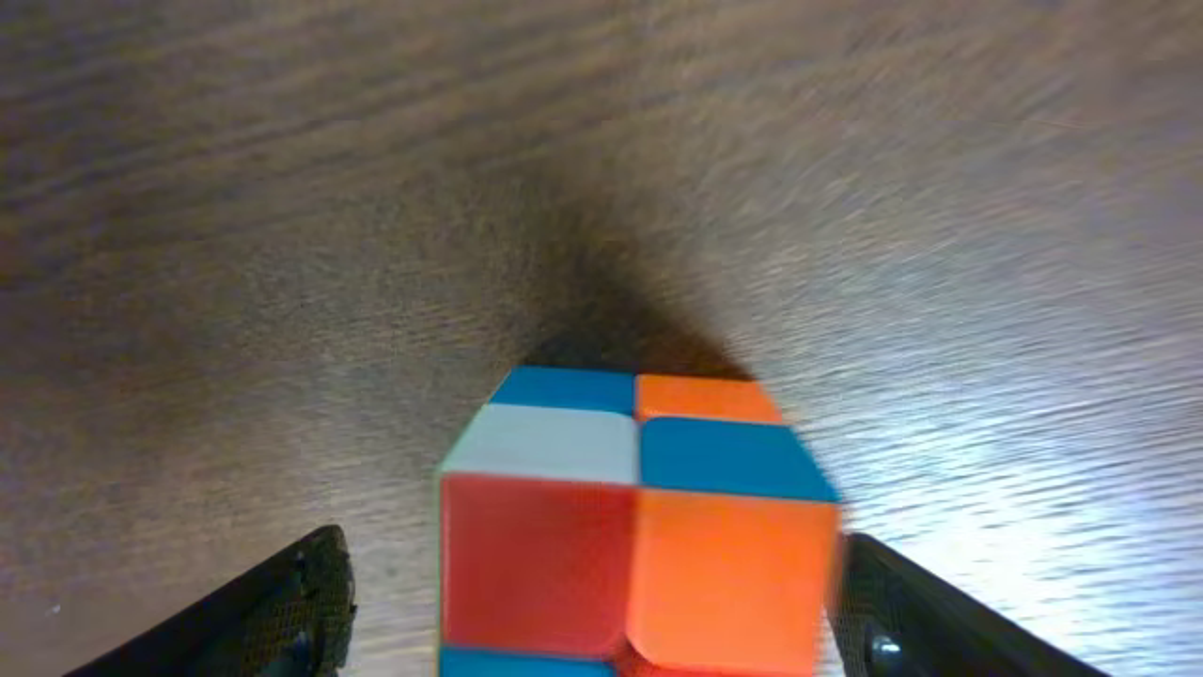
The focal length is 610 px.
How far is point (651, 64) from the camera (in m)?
0.110
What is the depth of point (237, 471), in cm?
13.1
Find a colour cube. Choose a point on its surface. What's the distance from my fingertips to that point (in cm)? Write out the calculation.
Where the fingertips would meet: at (594, 560), depth ≈ 9.5 cm
Colour cube: at (641, 501), depth ≈ 7.4 cm
Ahead = object depth − fingertip depth = 7.4 − 9.5 = -2.1 cm
Right of the fingertips ≈ 0.6 cm
Down from the fingertips ≈ -1.5 cm
Total distance = √(ahead² + right² + down²) = √((-2.1)² + 0.6² + (-1.5)²) = 2.6 cm
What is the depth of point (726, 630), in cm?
7.5
